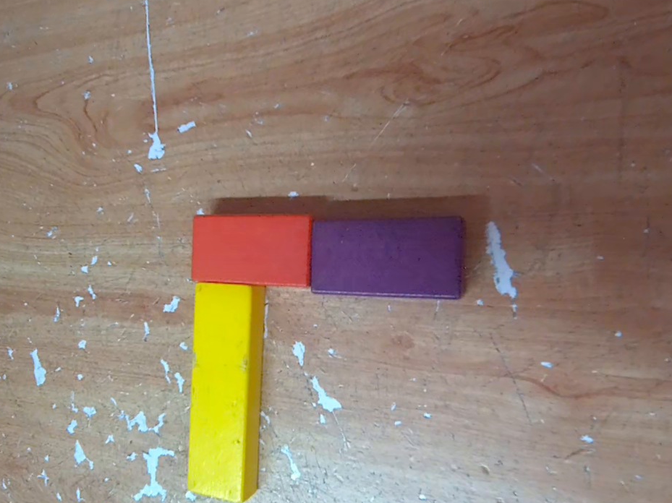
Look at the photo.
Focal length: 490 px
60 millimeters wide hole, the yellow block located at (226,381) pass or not Yes.
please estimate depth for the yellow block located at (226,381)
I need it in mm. About 218 millimeters.
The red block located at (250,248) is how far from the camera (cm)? About 21.4 centimeters.
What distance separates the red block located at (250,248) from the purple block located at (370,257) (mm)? About 55 millimeters.
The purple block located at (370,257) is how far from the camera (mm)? About 192 millimeters.
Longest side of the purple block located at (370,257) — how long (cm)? About 5.9 centimeters.
